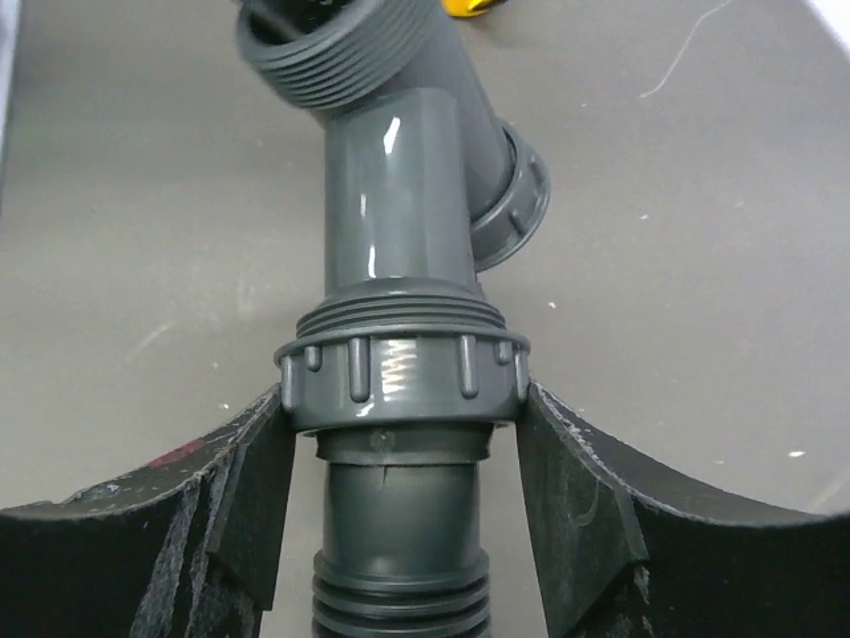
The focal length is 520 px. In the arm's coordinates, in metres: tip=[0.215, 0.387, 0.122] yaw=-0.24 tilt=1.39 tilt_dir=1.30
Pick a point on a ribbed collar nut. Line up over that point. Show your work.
Ribbed collar nut: pixel (399, 380)
Going straight down, the gripper lands at: (411, 394)
Gap right in the picture ≈ -0.007 m
Gap up in the picture ≈ -0.009 m, ignoring height (the point only appears above the landing spot because of the viewpoint)
Picture right, in the arm's axes = (cos(yaw), sin(yaw)) = (cos(-0.24), sin(-0.24)) = (0.971, -0.238)
Picture up, in the arm's axes = (-sin(yaw), cos(yaw)) = (0.238, 0.971)
Move = gap right × picture right + gap up × picture up = -0.007 × (0.971, -0.238) + (-0.009) × (0.238, 0.971) = (-0.009, -0.007) m
New position = tip + move = (0.215, 0.387) + (-0.009, -0.007) = (0.206, 0.380) m
Distance to move = √((-0.009)² + (-0.007)²) = 0.011 m
Already lined up (within 0.02 m)? 0.011 < 0.02, so yes
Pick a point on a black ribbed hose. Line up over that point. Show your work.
Black ribbed hose: pixel (399, 592)
Going straight down, the gripper lands at: (411, 394)
Gap right in the picture ≈ -0.004 m
Gap up in the picture ≈ -0.051 m
Picture right, in the arm's axes = (cos(yaw), sin(yaw)) = (cos(-0.24), sin(-0.24)) = (0.971, -0.238)
Picture up, in the arm's axes = (-sin(yaw), cos(yaw)) = (0.238, 0.971)
Move = gap right × picture right + gap up × picture up = -0.004 × (0.971, -0.238) + (-0.051) × (0.238, 0.971) = (-0.016, -0.049) m
New position = tip + move = (0.215, 0.387) + (-0.016, -0.049) = (0.199, 0.338) m
Distance to move = √((-0.016)² + (-0.049)²) = 0.052 m
Already lined up (within 0.02 m)? 0.052 ≥ 0.02, so no
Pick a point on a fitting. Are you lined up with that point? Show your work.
Fitting: pixel (399, 200)
Going straight down, the gripper lands at: (411, 394)
Gap right in the picture ≈ -0.009 m
Gap up in the picture ≈ 0.039 m
Picture right, in the arm's axes = (cos(yaw), sin(yaw)) = (cos(-0.24), sin(-0.24)) = (0.971, -0.238)
Picture up, in the arm's axes = (-sin(yaw), cos(yaw)) = (0.238, 0.971)
Move = gap right × picture right + gap up × picture up = -0.009 × (0.971, -0.238) + 0.039 × (0.238, 0.971) = (0.001, 0.040) m
New position = tip + move = (0.215, 0.387) + (0.001, 0.040) = (0.216, 0.427) m
Distance to move = √(0.001² + 0.040²) = 0.040 m
Lined up (within 0.02 m)? 0.040 ≥ 0.02, so no
